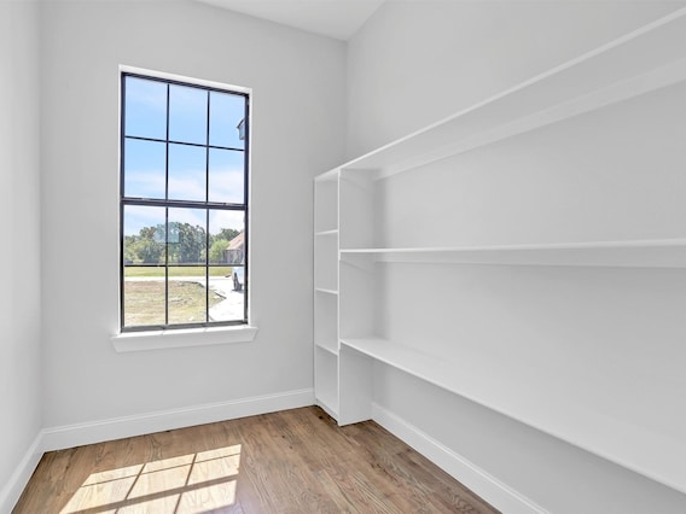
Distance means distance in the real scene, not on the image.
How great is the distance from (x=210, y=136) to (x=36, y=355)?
1764mm

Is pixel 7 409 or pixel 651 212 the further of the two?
pixel 7 409

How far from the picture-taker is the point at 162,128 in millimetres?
2873

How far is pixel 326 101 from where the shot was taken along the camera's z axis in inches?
130

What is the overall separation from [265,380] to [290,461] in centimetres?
83

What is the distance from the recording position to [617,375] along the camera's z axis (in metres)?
1.41

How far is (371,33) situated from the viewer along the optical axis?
9.84ft

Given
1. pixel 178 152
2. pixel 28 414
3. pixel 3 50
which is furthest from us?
pixel 178 152

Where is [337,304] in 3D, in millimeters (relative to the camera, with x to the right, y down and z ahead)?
(-39, 348, 3014)

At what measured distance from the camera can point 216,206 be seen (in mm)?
3026

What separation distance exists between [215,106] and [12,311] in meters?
1.85

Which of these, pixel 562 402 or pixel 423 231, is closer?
pixel 562 402

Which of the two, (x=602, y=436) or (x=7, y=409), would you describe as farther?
(x=7, y=409)

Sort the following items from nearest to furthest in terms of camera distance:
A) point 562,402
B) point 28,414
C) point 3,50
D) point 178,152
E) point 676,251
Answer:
point 676,251, point 562,402, point 3,50, point 28,414, point 178,152

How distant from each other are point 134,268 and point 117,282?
151mm

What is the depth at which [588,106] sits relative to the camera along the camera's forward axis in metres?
1.48

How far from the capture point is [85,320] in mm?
2593

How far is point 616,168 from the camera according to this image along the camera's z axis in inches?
55.8

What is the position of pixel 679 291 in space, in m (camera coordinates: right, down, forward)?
(1.02, 0.10, 1.25)

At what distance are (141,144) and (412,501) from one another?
8.89 feet

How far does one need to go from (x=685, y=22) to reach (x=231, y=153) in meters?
2.69

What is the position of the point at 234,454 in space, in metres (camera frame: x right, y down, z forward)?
(-0.64, 1.17, 2.46)

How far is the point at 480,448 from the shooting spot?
2012 millimetres
